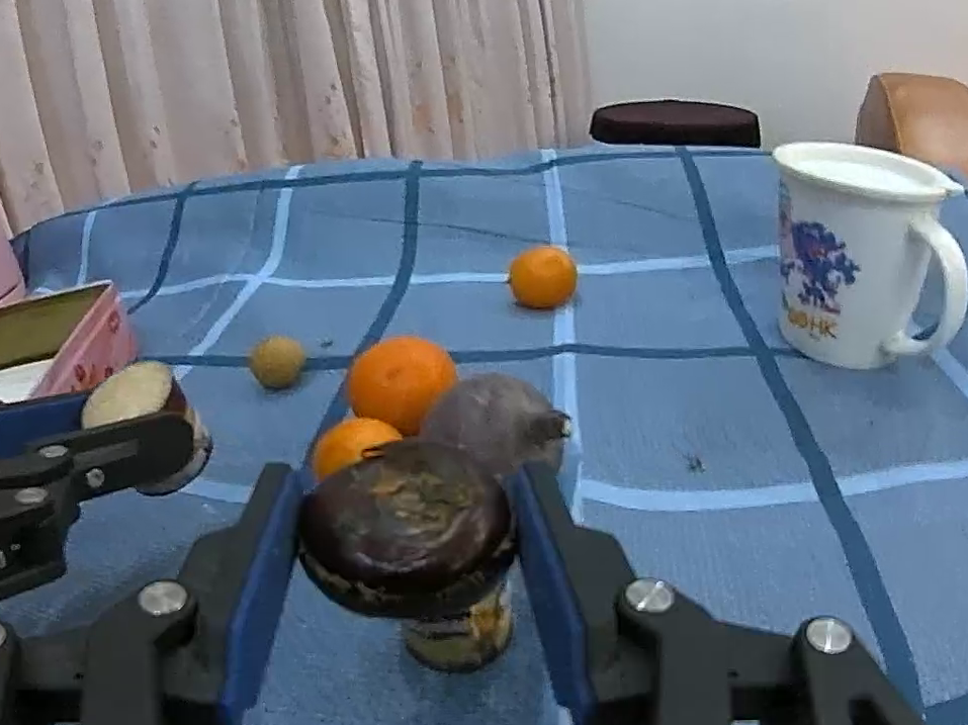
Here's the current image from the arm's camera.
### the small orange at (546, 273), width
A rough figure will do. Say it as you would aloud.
Thirty-nine millimetres

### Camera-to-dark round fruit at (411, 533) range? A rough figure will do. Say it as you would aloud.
One hundred five millimetres

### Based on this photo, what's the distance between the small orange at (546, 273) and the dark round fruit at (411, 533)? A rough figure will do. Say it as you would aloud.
Two hundred sixty millimetres

